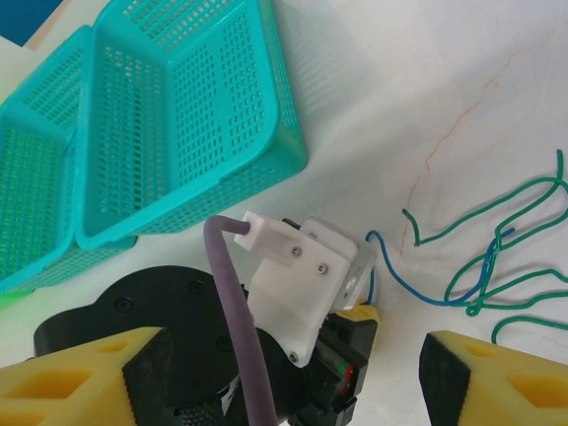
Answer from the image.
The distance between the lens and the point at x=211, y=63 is 515 mm.
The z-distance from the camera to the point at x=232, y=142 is 451 mm.
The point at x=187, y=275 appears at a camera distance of 155 mm.
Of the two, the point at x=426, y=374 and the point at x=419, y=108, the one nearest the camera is the point at x=426, y=374.
